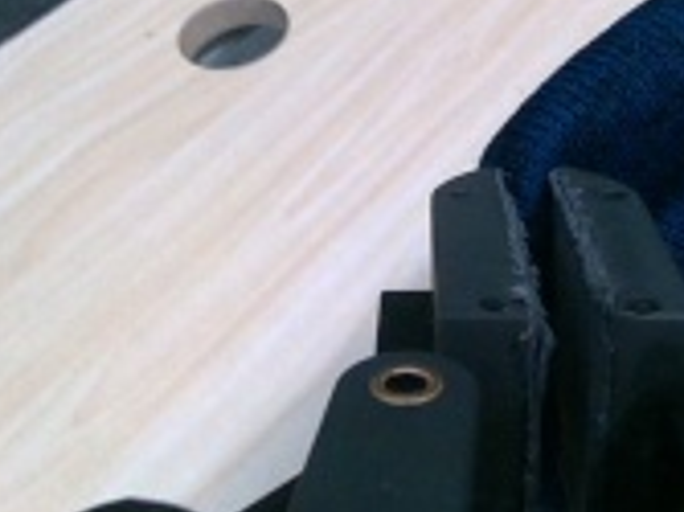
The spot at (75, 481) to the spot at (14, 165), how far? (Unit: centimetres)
14.3
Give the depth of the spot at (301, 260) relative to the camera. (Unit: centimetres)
32.0
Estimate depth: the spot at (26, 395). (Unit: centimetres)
30.8
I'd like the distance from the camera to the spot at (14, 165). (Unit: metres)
0.372
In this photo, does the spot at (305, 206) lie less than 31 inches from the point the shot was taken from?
yes
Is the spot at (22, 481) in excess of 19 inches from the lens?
no
